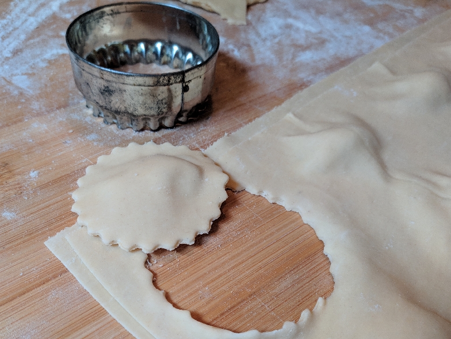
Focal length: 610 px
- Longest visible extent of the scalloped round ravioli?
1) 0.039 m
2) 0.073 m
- 2
